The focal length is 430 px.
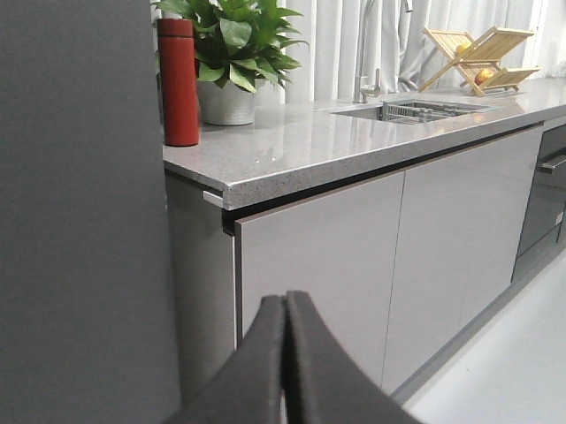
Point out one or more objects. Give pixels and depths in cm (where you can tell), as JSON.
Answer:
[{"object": "red bottle", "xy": [179, 79], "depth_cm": 85.0}, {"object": "grey counter", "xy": [337, 141]}, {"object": "plant", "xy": [235, 36], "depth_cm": 100.4}, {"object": "wooden rack", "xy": [483, 52]}, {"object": "sink", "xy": [415, 111]}]

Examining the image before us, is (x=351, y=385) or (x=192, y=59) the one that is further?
(x=192, y=59)

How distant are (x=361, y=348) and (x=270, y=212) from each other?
0.56m

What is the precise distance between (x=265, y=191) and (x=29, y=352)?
40.5 cm

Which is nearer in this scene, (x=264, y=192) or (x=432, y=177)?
(x=264, y=192)

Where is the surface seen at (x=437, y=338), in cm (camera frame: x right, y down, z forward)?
(54.7, 47.7, 152.6)

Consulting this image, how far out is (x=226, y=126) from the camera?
1150mm

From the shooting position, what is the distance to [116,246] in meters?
0.62

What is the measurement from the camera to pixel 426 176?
3.764ft

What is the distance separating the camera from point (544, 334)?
6.244 ft

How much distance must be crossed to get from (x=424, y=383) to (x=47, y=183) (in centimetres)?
147.5

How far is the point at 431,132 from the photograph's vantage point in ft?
3.79

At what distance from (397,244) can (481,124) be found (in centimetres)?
48.9

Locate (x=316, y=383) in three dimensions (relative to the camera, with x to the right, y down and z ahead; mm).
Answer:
(6, 30, 73)

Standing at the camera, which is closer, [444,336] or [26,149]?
[26,149]

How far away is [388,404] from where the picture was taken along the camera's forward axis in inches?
2.66

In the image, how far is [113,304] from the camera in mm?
637

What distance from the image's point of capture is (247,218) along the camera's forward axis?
733 mm
